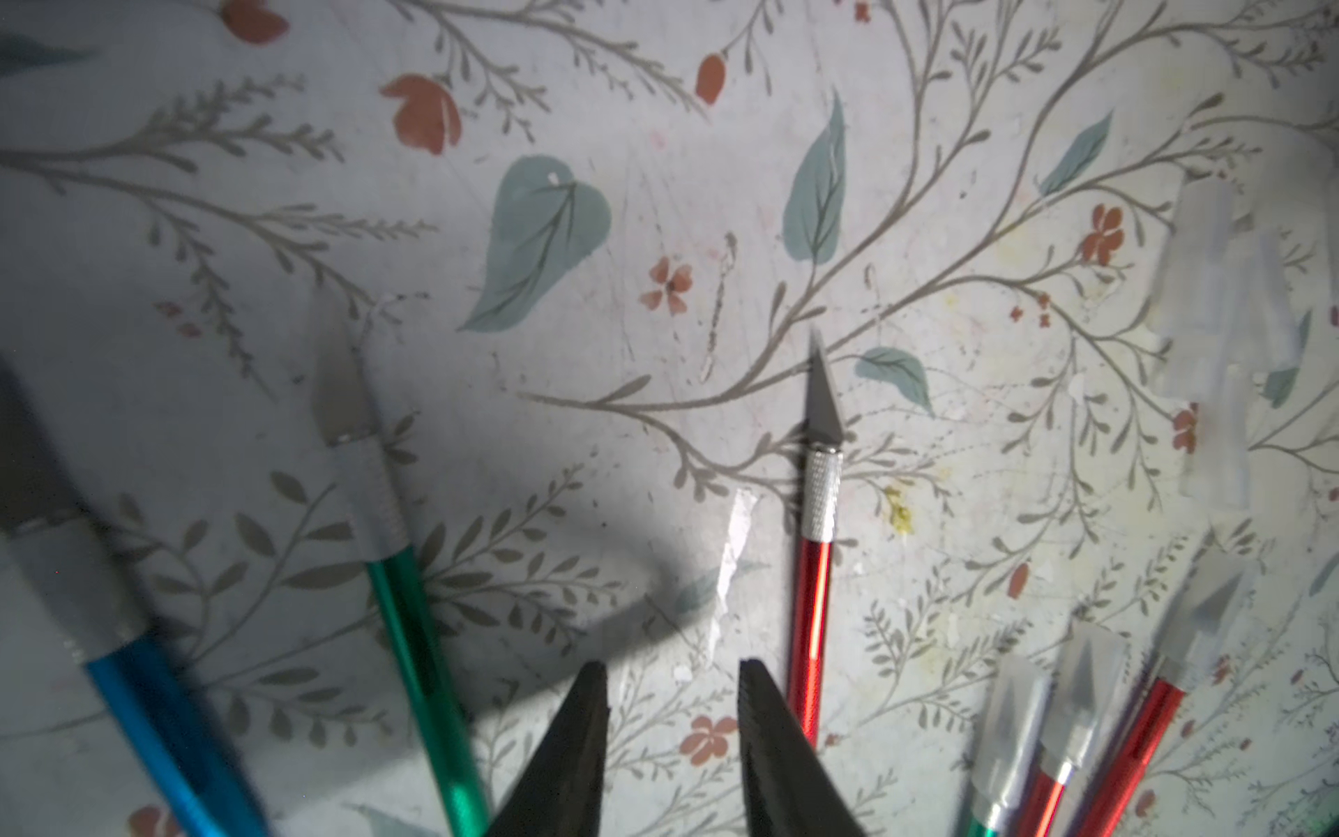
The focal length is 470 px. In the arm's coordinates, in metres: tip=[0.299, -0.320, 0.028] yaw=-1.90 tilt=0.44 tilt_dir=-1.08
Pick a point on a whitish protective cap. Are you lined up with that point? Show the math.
Whitish protective cap: pixel (1095, 652)
Spot straight below the gripper: (651, 645)
Gap right in the picture ≈ 0.144 m
Gap up in the picture ≈ -0.028 m
Picture right, in the arm's axes = (cos(yaw), sin(yaw)) = (cos(-1.90), sin(-1.90)) = (-0.323, -0.946)
Picture up, in the arm's axes = (-sin(yaw), cos(yaw)) = (0.946, -0.323)
Move = gap right × picture right + gap up × picture up = 0.144 × (-0.323, -0.946) + (-0.028) × (0.946, -0.323) = (-0.073, -0.127) m
New position = tip + move = (0.299, -0.320) + (-0.073, -0.127) = (0.226, -0.447) m
Distance to move = √((-0.073)² + (-0.127)²) = 0.146 m
Lined up (within 0.02 m)? 0.146 ≥ 0.02, so no
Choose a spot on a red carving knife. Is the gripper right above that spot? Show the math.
Red carving knife: pixel (820, 405)
Spot straight below the gripper: (651, 645)
Gap right in the picture ≈ 0.040 m
Gap up in the picture ≈ 0.050 m
Picture right, in the arm's axes = (cos(yaw), sin(yaw)) = (cos(-1.90), sin(-1.90)) = (-0.323, -0.946)
Picture up, in the arm's axes = (-sin(yaw), cos(yaw)) = (0.946, -0.323)
Move = gap right × picture right + gap up × picture up = 0.040 × (-0.323, -0.946) + 0.050 × (0.946, -0.323) = (0.034, -0.054) m
New position = tip + move = (0.299, -0.320) + (0.034, -0.054) = (0.333, -0.374) m
Distance to move = √(0.034² + (-0.054)²) = 0.064 m
Lined up (within 0.02 m)? 0.064 ≥ 0.02, so no
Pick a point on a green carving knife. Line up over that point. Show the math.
Green carving knife: pixel (341, 405)
Spot straight below the gripper: (651, 645)
Gap right in the picture ≈ -0.056 m
Gap up in the picture ≈ 0.055 m
Picture right, in the arm's axes = (cos(yaw), sin(yaw)) = (cos(-1.90), sin(-1.90)) = (-0.323, -0.946)
Picture up, in the arm's axes = (-sin(yaw), cos(yaw)) = (0.946, -0.323)
Move = gap right × picture right + gap up × picture up = -0.056 × (-0.323, -0.946) + 0.055 × (0.946, -0.323) = (0.070, 0.035) m
New position = tip + move = (0.299, -0.320) + (0.070, 0.035) = (0.369, -0.285) m
Distance to move = √(0.070² + 0.035²) = 0.078 m
Lined up before moving (within 0.02 m)? 0.078 ≥ 0.02, so no
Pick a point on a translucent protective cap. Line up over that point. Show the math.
Translucent protective cap: pixel (1006, 745)
Spot straight below the gripper: (651, 645)
Gap right in the picture ≈ 0.105 m
Gap up in the picture ≈ -0.047 m
Picture right, in the arm's axes = (cos(yaw), sin(yaw)) = (cos(-1.90), sin(-1.90)) = (-0.323, -0.946)
Picture up, in the arm's axes = (-sin(yaw), cos(yaw)) = (0.946, -0.323)
Move = gap right × picture right + gap up × picture up = 0.105 × (-0.323, -0.946) + (-0.047) × (0.946, -0.323) = (-0.078, -0.084) m
New position = tip + move = (0.299, -0.320) + (-0.078, -0.084) = (0.221, -0.404) m
Distance to move = √((-0.078)² + (-0.084)²) = 0.115 m
Lined up before moving (within 0.02 m)? 0.115 ≥ 0.02, so no
